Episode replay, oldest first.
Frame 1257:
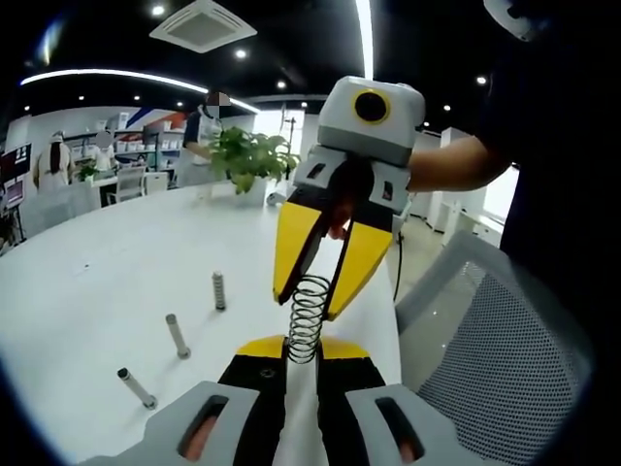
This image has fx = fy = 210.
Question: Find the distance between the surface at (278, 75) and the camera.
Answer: Around 329.7 centimetres.

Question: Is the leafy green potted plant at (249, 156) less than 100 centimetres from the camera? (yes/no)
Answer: yes

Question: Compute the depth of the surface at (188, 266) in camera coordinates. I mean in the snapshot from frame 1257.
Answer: About 34.0 centimetres from the camera.

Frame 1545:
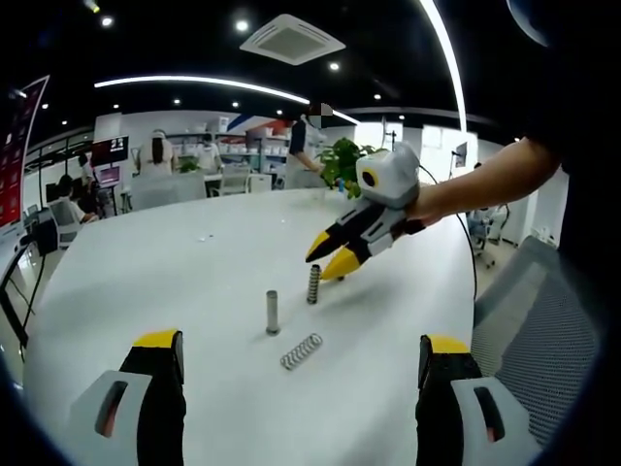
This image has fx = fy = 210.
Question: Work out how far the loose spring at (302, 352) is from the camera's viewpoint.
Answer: The camera is 19.6 centimetres from the loose spring at (302, 352).

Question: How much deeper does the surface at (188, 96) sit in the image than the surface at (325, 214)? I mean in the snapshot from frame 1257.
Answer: The gap is 351.3 centimetres.

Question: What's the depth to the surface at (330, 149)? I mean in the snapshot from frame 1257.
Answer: 15.2 centimetres.

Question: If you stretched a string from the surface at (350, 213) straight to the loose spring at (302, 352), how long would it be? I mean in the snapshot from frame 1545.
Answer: Estimated: 19.9 centimetres.

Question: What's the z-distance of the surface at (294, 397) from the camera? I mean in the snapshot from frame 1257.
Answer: The camera is 15.3 centimetres from the surface at (294, 397).

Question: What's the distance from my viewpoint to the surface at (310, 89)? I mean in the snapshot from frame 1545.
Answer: 392.0 centimetres from the camera.

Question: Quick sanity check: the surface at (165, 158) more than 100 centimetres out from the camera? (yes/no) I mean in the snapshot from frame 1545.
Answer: yes

